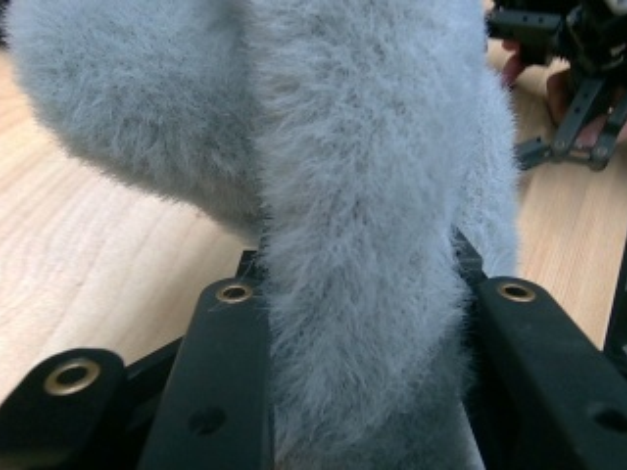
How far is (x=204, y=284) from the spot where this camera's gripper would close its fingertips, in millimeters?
112

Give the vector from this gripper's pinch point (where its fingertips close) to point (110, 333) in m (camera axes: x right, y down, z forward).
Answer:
(-0.099, 0.036, 0.070)

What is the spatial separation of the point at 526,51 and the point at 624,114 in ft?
0.265

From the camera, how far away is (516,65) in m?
0.293

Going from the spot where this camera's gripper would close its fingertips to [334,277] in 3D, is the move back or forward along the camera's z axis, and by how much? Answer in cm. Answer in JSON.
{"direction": "back", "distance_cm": 3.9}

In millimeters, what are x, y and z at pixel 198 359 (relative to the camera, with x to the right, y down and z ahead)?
(-17, 18, 62)

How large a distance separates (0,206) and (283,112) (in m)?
0.180

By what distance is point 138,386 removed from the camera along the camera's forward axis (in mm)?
67

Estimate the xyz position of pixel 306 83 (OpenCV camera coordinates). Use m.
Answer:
(-0.001, -0.026, 0.072)

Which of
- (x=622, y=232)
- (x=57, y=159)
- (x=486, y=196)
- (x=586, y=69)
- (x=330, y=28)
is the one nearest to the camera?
(x=330, y=28)

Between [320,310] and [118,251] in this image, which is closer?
[320,310]

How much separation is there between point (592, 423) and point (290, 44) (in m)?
0.070

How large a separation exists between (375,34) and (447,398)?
0.065 meters

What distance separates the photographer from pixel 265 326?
0.228 feet

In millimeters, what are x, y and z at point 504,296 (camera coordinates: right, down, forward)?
(34, 11, 76)

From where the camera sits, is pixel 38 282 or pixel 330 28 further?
pixel 38 282

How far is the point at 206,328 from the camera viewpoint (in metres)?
0.069

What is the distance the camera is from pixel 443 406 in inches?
2.99

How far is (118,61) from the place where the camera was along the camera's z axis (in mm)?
87

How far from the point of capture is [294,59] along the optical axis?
0.236ft

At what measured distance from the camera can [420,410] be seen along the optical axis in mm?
75

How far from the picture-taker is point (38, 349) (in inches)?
6.77

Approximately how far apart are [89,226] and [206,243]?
2.13 inches

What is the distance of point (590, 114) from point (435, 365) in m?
0.255

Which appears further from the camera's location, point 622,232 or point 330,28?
point 622,232

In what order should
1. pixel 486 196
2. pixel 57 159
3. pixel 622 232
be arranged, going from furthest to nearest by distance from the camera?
1. pixel 622 232
2. pixel 57 159
3. pixel 486 196

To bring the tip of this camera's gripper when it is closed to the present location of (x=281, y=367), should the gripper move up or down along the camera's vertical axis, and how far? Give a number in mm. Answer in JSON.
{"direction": "down", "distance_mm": 17}
